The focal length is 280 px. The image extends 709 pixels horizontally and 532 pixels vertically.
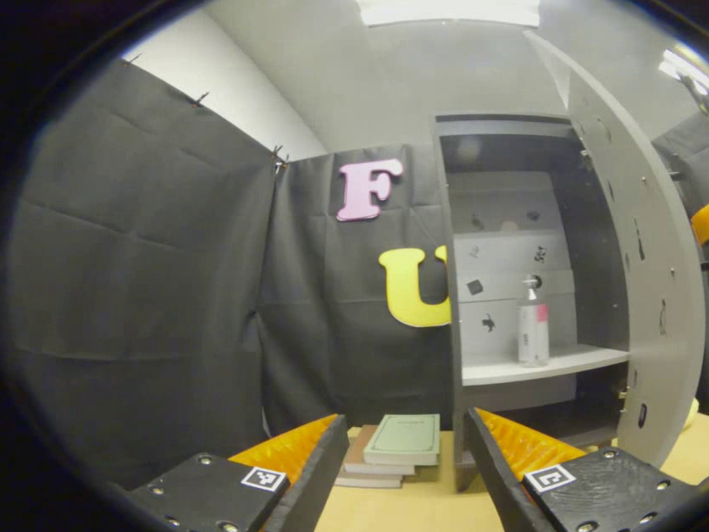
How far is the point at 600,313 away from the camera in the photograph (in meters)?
0.451

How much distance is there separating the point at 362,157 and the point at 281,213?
1.682 feet

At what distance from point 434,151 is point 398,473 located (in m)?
0.863

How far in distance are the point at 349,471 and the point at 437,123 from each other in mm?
1012

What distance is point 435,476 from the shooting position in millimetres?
471

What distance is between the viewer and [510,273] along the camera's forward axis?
69.7cm

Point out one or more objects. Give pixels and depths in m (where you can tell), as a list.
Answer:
- pink label [542,313]: 0.432 m
- wooden table [391,531]
- grey cabinet [510,141]: 0.557 m
- door [650,277]

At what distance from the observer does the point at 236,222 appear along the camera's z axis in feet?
3.616

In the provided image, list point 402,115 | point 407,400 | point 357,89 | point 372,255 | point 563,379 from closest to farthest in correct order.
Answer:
1. point 563,379
2. point 407,400
3. point 372,255
4. point 357,89
5. point 402,115

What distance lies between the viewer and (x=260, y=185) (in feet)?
4.149

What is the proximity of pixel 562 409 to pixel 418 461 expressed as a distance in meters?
0.439

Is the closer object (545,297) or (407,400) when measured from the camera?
(545,297)

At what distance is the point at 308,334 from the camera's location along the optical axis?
1032 millimetres

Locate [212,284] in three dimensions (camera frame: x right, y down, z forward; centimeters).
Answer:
(-54.7, 6.9, 92.8)

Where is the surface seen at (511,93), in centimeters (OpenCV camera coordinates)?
(132.2, -188.9, 171.3)

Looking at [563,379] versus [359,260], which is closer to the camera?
[563,379]

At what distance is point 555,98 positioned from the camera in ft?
5.087

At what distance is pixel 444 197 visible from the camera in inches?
19.49
